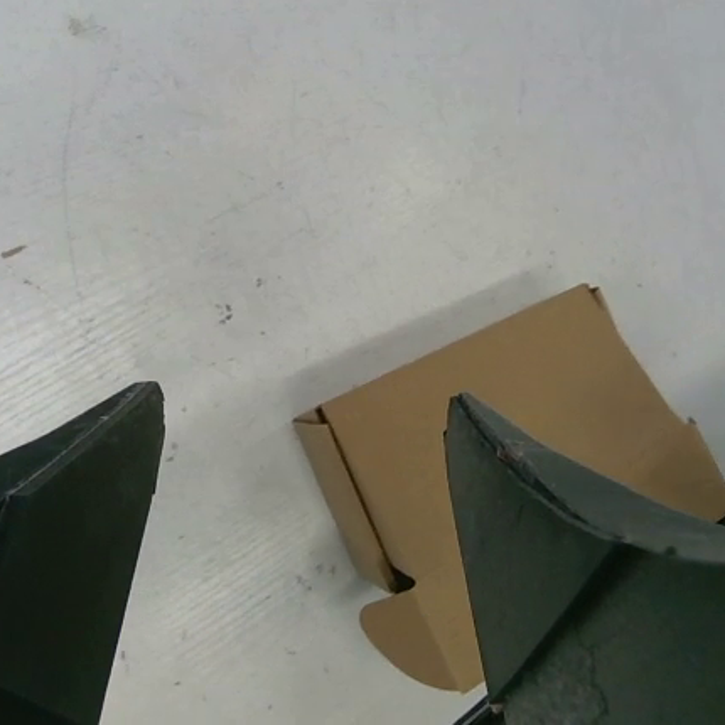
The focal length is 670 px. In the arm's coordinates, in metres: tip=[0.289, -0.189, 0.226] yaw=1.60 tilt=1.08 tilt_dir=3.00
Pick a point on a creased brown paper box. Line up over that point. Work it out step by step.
Creased brown paper box: at (553, 366)
Going straight down, the gripper lands at: (194, 423)
Error right in the image ≈ 0.181 m
Error up in the image ≈ 0.033 m
Image right, in the arm's axes = (cos(yaw), sin(yaw)) = (cos(1.60), sin(1.60)) = (-0.029, 1.000)
Image up, in the arm's axes = (-sin(yaw), cos(yaw)) = (-1.000, -0.029)
Move = error right * image right + error up * image up = 0.181 * (-0.029, 1.000) + 0.033 * (-1.000, -0.029) = (-0.038, 0.180) m
New position = tip + move = (0.289, -0.189) + (-0.038, 0.180) = (0.251, -0.009) m
Length of the move = sqrt((-0.038)^2 + 0.180^2) = 0.184 m
Lined up before the move (within 0.02 m)? 0.184 >= 0.02, so no
